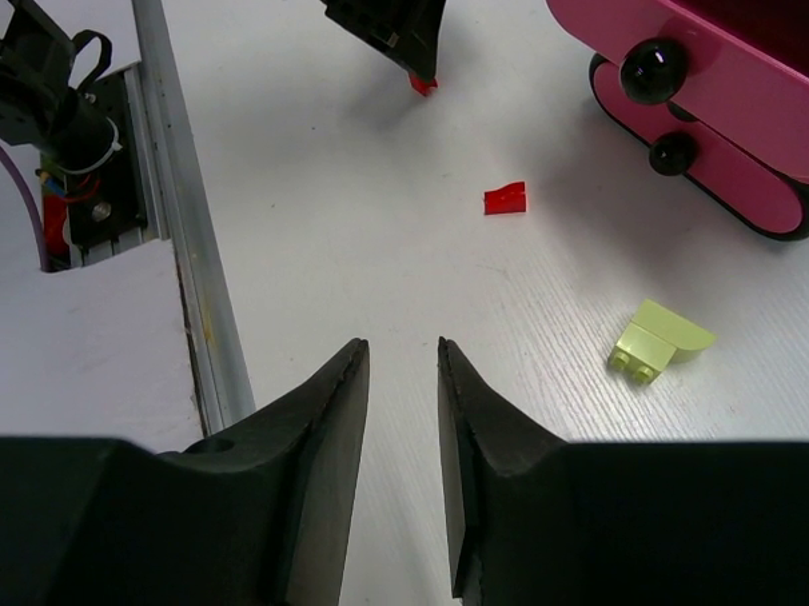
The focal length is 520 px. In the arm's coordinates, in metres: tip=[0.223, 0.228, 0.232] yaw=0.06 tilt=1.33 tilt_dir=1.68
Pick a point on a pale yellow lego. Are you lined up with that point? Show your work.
Pale yellow lego: at (657, 338)
Spot straight below the gripper: (470, 457)
Gap right in the image ≈ 0.120 m
Gap up in the image ≈ 0.064 m
Image right, in the arm's axes = (cos(yaw), sin(yaw)) = (cos(0.06), sin(0.06)) = (0.998, 0.060)
Image up, in the arm's axes = (-sin(yaw), cos(yaw)) = (-0.060, 0.998)
Move = gap right × image right + gap up × image up = 0.120 × (0.998, 0.060) + 0.064 × (-0.060, 0.998) = (0.116, 0.071) m
Goal = tip + move = (0.223, 0.228) + (0.116, 0.071) = (0.339, 0.299) m
Distance to move = √(0.116² + 0.071²) = 0.136 m
Lined up (within 0.02 m)? 0.136 ≥ 0.02, so no
